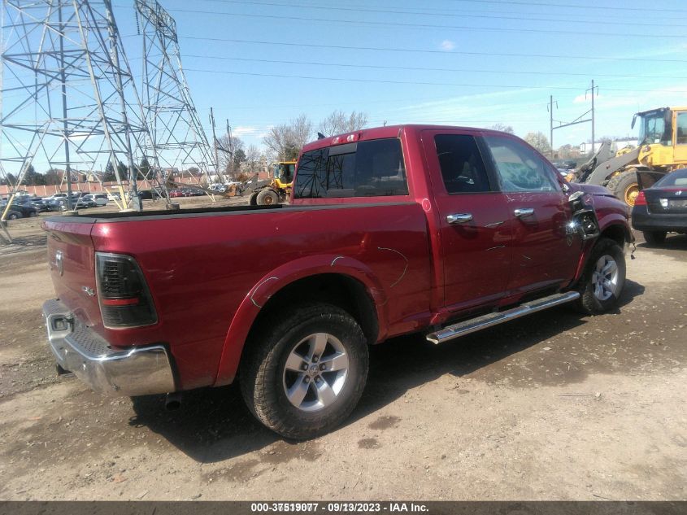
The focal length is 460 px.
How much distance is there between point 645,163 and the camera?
48.1 ft

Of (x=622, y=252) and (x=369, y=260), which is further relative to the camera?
(x=622, y=252)

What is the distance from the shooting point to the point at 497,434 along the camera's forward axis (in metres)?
3.01

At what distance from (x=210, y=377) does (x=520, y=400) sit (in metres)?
2.28

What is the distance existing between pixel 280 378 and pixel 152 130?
3667cm

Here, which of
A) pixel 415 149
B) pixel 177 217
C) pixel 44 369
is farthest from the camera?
pixel 44 369

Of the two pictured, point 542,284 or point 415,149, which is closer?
point 415,149

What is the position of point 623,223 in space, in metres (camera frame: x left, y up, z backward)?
(-3.28, 0.40, -5.35)

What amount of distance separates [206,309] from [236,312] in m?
0.17

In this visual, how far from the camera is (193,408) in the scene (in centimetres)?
356

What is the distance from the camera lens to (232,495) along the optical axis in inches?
99.7

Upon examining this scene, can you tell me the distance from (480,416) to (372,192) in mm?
1956

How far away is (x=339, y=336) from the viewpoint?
3.11 m

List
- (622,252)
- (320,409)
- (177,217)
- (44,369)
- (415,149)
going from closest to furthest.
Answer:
(177,217), (320,409), (415,149), (44,369), (622,252)

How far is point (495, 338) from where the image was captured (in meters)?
4.76

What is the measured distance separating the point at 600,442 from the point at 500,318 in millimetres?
1220

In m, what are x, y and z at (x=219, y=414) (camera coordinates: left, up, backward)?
(0.94, -1.18, -3.45)

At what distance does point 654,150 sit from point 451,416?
15.0 meters

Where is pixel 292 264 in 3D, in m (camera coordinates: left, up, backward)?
(0.31, -0.04, -2.78)

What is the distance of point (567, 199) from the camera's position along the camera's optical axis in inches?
181

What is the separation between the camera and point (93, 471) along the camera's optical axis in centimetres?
280

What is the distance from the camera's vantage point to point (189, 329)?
250cm

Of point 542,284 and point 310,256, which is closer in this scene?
point 310,256
